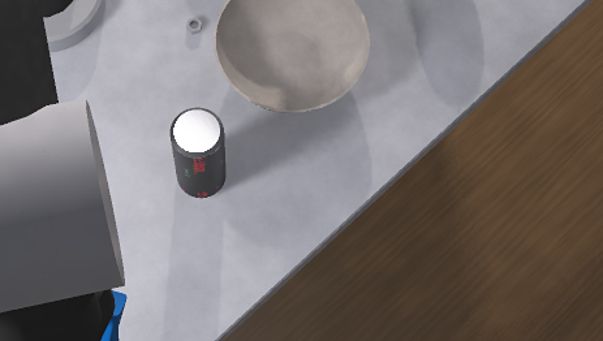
**Question:** Less than 0.6 meters between the lens and the bowl at <291, 42>? Write 1 for yes and 0 for no.
**Answer:** 0

**Question:** Is the can at <198, 151> in front of the spot at pixel <473, 259>, as seen from the camera? Write 1 for yes and 0 for no.
**Answer:** 1

**Question:** How much distance separates the camera from the spot at pixel <64, 67>? Round it.
**Answer:** The camera sees the spot at pixel <64, 67> at a depth of 1.3 meters.

**Question:** Report the depth value at the spot at pixel <593, 163>. Round it.
**Answer:** The camera's distance to the spot at pixel <593, 163> comes out to 2.1 meters.

**Question:** From where this photo was taken, how far away is the spot at pixel <240, 146>? Round it.
**Answer:** The camera's distance to the spot at pixel <240, 146> comes out to 1.3 meters.

**Question:** Which has the larger distance to the camera, the spot at pixel <182, 142> or the spot at pixel <330, 17>?
**Answer:** Of the two, the spot at pixel <182, 142> and the spot at pixel <330, 17>, the farther is the spot at pixel <330, 17>.

